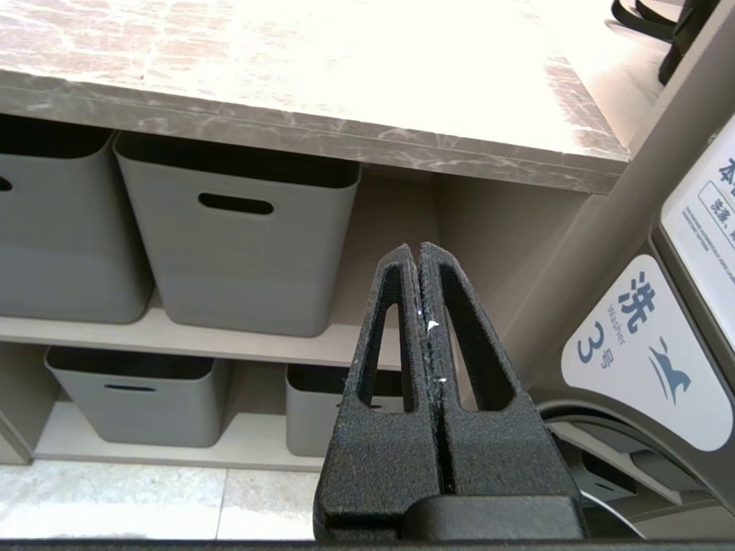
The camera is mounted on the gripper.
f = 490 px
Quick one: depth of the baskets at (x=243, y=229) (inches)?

22.1 inches

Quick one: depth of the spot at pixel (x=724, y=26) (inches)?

12.4 inches

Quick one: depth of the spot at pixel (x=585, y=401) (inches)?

16.6 inches

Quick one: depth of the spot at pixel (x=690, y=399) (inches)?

12.0 inches

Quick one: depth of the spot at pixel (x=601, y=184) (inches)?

17.1 inches

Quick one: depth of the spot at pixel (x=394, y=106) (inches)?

15.9 inches

